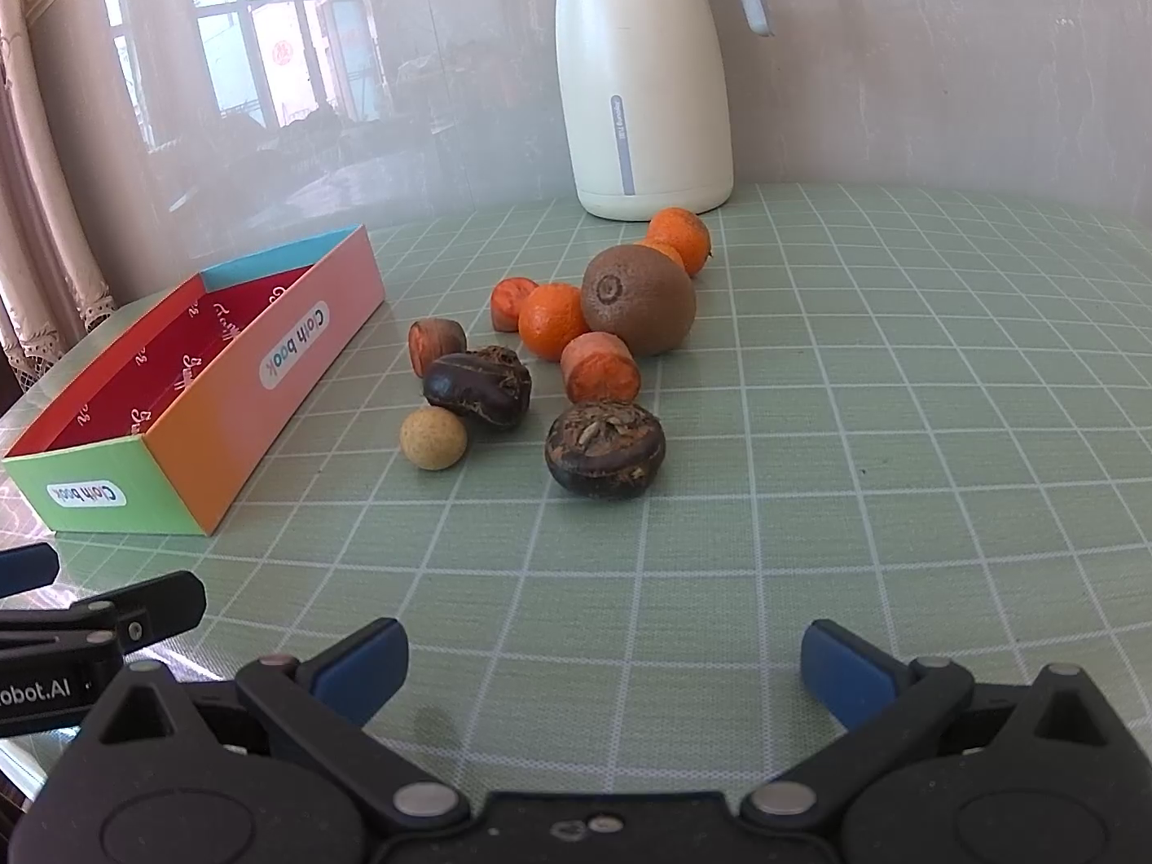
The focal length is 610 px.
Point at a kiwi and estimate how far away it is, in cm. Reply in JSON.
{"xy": [636, 294], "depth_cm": 23.9}
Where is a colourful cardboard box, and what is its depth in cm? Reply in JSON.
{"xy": [152, 441], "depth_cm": 19.3}
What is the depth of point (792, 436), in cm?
22.3
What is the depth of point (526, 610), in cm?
17.9
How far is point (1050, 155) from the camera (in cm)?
41.3
